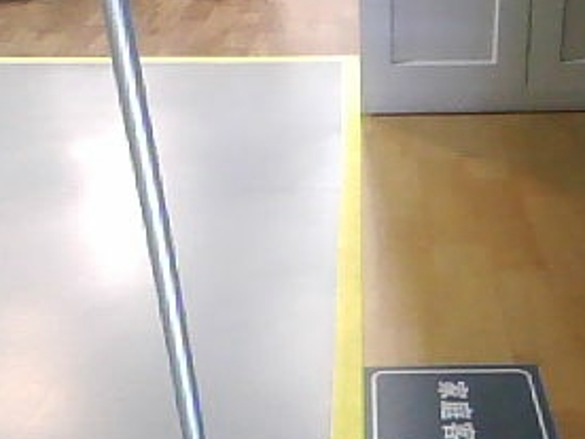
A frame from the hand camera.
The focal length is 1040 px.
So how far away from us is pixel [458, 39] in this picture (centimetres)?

295 cm or so.

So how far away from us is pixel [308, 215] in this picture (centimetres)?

246 cm or so.

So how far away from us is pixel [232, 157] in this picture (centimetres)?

281 cm or so.

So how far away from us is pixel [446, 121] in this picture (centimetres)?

298 cm or so.

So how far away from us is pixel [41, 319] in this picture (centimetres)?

207 cm or so.

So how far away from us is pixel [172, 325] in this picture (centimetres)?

107 cm or so.

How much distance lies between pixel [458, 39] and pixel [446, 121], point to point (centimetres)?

Looks like 23 cm.

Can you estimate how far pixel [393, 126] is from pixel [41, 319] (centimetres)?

Roughly 126 cm.

